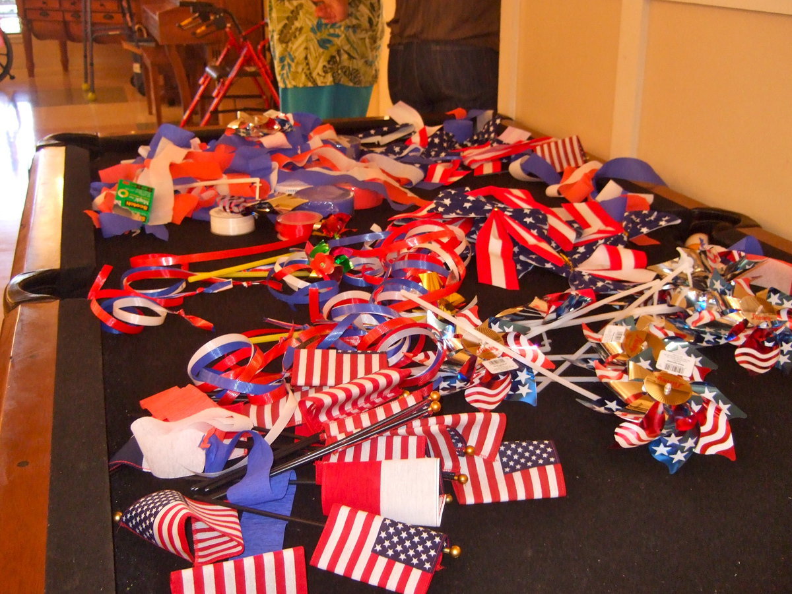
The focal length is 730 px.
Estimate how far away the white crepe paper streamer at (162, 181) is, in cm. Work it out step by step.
Edges: (168, 139), (148, 224)
Physical span: about 21.0 cm
Span in pixels = sqrt((168 - 148)^2 + (224 - 139)^2) = 87 px
Distance from the camera = focal length * physical span / span in pixels = 730 * 21.0 / 87 = 176.2 cm
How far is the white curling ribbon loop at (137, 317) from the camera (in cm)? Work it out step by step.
Edges: (112, 307), (166, 316)
Physical span: about 9.3 cm
Span in pixels = sqrt((166 - 112)^2 + (316 - 307)^2) = 55 px
Distance from the camera = focal length * physical span / span in pixels = 730 * 9.3 / 55 = 123.4 cm
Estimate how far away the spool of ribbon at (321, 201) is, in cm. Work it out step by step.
Edges: (296, 207), (353, 203)
Physical span: about 13.2 cm
Span in pixels = sqrt((353 - 296)^2 + (207 - 203)^2) = 57 px
Distance from the camera = focal length * physical span / span in pixels = 730 * 13.2 / 57 = 169.1 cm
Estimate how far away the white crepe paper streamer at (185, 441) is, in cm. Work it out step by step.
Edges: (135, 440), (253, 424)
Physical span: about 14.0 cm
Span in pixels = sqrt((253 - 135)^2 + (440 - 424)^2) = 119 px
Distance from the camera = focal length * physical span / span in pixels = 730 * 14.0 / 119 = 85.9 cm
